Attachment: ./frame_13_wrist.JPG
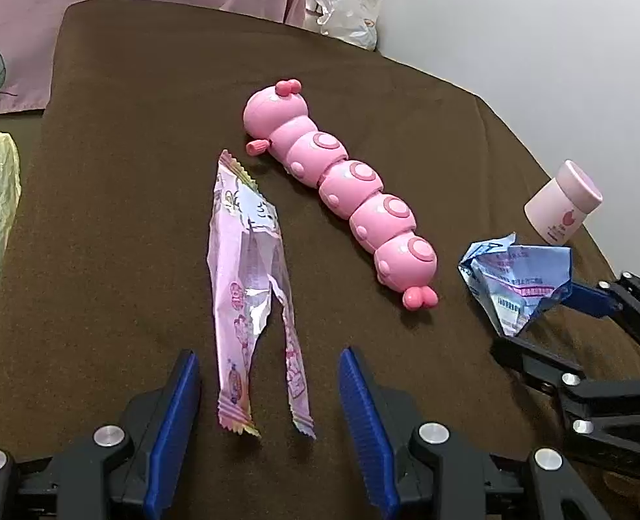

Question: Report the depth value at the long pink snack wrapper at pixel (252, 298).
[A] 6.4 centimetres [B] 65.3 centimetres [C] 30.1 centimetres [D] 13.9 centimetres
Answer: [D]

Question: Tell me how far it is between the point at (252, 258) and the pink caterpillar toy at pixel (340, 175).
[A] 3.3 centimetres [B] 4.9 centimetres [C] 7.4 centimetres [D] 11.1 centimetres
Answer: [C]

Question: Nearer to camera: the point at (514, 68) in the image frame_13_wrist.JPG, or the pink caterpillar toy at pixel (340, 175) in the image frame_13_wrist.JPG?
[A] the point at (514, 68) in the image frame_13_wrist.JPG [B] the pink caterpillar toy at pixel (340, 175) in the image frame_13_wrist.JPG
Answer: [B]

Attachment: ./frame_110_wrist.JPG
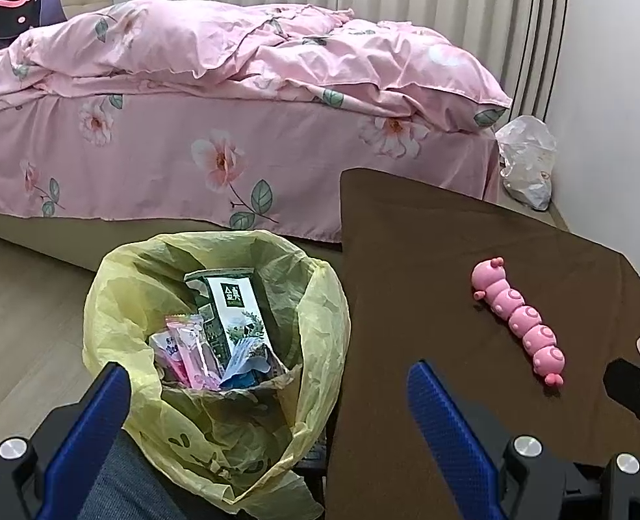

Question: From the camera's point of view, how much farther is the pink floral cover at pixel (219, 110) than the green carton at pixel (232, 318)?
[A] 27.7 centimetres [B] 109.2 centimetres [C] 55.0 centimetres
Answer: [A]

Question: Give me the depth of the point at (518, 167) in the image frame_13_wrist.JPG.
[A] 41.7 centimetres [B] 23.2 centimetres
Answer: [A]

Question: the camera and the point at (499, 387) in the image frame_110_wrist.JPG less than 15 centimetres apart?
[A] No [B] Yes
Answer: [A]

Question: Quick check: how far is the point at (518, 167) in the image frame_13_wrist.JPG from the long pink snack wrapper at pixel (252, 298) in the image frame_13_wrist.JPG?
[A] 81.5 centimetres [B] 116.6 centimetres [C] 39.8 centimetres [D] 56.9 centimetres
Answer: [C]

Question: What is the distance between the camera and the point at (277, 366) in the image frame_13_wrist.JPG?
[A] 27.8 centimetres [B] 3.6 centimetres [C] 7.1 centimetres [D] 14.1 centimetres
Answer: [D]

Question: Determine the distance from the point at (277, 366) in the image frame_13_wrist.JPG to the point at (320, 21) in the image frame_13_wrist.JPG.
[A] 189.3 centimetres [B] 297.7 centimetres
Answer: [A]

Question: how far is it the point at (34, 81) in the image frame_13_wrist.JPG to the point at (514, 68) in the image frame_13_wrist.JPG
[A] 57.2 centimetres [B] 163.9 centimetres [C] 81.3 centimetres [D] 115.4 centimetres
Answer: [D]

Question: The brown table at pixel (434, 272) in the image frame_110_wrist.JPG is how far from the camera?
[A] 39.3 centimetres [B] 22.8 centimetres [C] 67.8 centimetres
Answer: [A]

